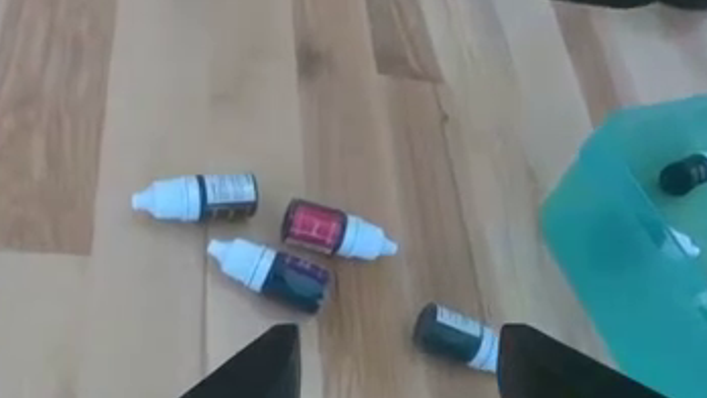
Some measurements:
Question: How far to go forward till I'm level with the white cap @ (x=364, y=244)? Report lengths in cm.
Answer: 16.0 centimeters forward.

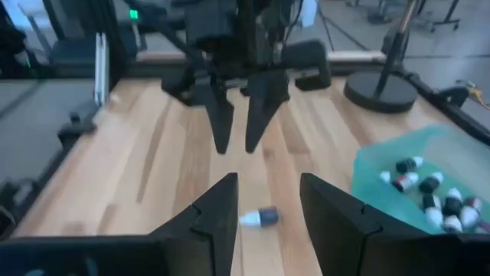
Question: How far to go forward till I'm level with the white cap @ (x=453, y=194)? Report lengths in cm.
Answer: 19.4 centimeters forward.

